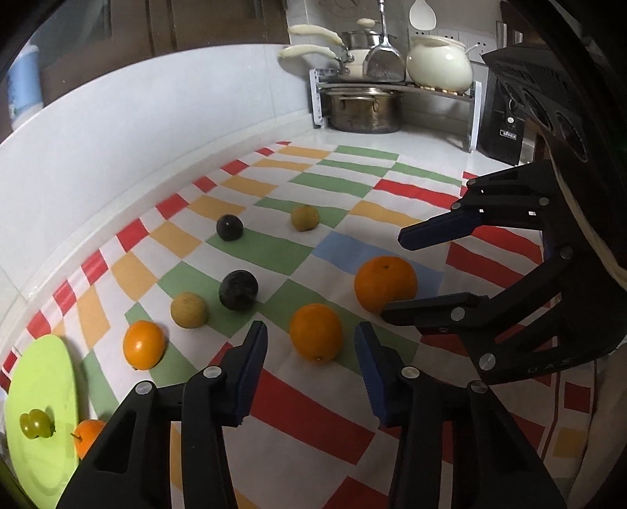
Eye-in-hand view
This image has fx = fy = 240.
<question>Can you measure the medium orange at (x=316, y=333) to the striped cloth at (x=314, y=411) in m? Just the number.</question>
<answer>0.045</answer>
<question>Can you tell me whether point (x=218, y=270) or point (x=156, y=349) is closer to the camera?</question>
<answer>point (x=156, y=349)</answer>
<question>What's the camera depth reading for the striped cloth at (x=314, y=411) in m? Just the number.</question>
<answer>0.116</answer>
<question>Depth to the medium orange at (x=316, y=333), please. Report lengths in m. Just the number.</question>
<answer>0.126</answer>
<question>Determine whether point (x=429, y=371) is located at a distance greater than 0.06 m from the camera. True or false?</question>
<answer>True.</answer>
